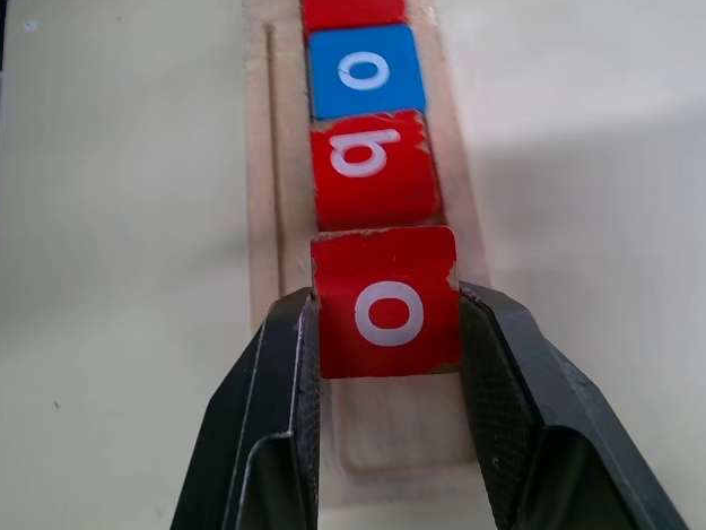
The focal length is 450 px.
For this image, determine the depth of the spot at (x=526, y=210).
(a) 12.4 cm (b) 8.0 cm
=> (a)
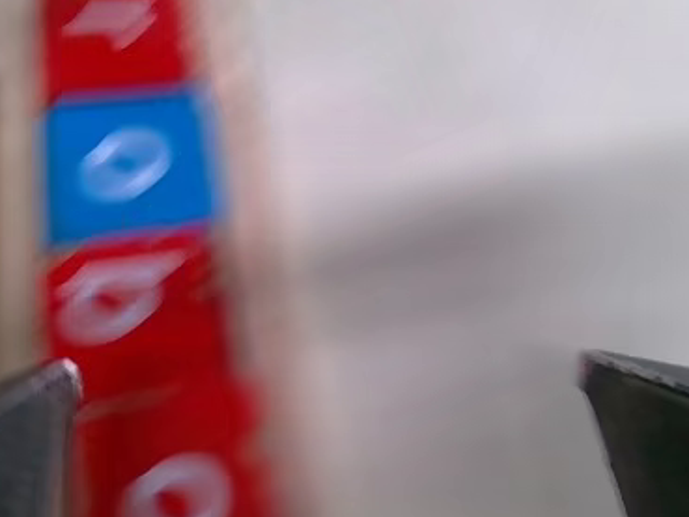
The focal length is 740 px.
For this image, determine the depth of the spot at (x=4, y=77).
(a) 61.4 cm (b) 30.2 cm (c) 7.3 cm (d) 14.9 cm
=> (d)
